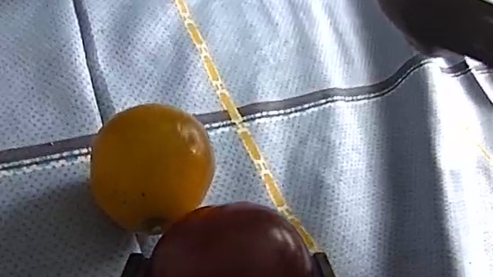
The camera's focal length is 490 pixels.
1. In a left-right mirrored copy of the photo, which side of the red fruit at (231, 271) is the small orange fruit at (152, 164) on, left or right?
right
2. Which side should I shove the small orange fruit at (152, 164) from, left or right, so it slides out of the frame across the closer side edge?
right
3. If a gradient fades the image to black at its bottom edge, which of the red fruit at (231, 271) or the small orange fruit at (152, 164) would be dimmed more?
the red fruit
